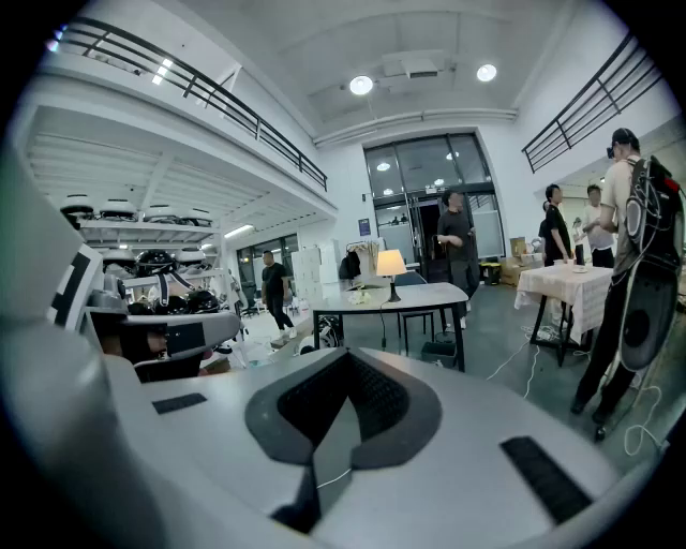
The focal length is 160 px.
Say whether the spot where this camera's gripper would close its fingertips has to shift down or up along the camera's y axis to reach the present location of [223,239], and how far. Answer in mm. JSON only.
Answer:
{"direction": "up", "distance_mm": 373}

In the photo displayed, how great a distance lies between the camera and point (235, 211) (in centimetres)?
332.7

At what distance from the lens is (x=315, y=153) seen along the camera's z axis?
4190 millimetres

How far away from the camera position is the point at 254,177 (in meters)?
1.910

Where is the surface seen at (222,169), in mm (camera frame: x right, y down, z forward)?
(-1571, -1250, 1541)

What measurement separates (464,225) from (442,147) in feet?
11.945

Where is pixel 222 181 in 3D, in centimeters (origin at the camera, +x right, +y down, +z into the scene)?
(-202.2, -141.8, 204.2)

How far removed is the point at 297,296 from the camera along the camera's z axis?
4.684 meters

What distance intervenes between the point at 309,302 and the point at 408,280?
327.3 cm

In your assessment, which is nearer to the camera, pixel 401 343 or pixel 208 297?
pixel 208 297

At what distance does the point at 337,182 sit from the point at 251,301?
4.867 metres

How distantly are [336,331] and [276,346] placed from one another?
1.542 meters

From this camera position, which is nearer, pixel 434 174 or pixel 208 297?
pixel 208 297

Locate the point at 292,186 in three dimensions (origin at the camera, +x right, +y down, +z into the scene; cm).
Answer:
(-98.7, -147.9, 260.1)

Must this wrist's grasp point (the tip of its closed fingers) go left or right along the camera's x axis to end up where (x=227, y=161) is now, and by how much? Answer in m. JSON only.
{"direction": "left", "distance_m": 1.382}

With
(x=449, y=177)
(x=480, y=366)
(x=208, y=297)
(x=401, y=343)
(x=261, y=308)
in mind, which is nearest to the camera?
(x=480, y=366)

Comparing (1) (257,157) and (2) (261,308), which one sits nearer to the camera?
(1) (257,157)

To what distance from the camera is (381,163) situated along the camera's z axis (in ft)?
13.981

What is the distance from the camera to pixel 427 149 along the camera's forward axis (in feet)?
12.486

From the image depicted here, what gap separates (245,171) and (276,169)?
0.605 meters

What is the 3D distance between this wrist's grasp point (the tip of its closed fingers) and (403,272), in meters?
1.036

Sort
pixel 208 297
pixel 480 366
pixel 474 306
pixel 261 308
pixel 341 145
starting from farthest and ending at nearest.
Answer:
pixel 261 308, pixel 341 145, pixel 474 306, pixel 208 297, pixel 480 366

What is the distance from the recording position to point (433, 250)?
12.953 ft

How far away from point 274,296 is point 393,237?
3259 millimetres

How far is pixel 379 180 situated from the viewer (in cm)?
429.9

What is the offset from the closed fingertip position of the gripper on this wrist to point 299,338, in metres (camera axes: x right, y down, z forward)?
(-0.813, 1.110, 2.466)

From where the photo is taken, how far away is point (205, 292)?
4.614 ft
